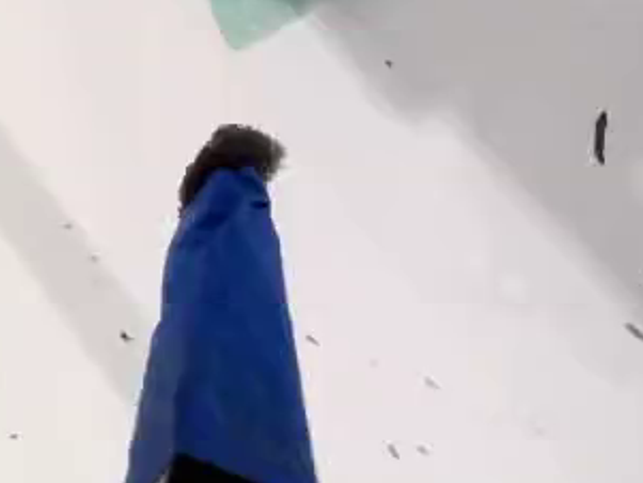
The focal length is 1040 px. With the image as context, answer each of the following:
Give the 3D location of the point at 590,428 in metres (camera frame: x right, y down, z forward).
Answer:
(0.064, 0.045, 0.264)

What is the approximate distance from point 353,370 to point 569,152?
0.088 metres

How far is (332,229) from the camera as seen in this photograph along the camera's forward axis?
28.2 cm

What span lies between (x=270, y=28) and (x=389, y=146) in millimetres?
44

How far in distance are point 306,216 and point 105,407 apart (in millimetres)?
116

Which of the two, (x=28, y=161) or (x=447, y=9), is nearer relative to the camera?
(x=447, y=9)

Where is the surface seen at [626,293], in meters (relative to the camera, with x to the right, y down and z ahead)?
(0.068, 0.012, 0.247)

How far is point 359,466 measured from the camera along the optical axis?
30.5 centimetres

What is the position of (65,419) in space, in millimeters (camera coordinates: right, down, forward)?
(-91, 64, 366)

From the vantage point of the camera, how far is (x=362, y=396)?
11.65 inches

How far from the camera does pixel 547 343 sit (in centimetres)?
26.2

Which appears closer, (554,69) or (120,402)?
(554,69)

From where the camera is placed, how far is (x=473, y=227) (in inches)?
10.29

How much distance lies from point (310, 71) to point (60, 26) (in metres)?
0.085

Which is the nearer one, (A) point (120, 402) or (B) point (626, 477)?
(B) point (626, 477)

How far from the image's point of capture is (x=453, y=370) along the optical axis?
278 millimetres

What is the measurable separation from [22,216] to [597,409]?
0.621 ft

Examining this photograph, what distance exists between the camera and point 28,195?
13.25 inches

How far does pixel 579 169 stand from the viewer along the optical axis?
0.244 meters

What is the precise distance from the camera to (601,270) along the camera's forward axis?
0.249 m
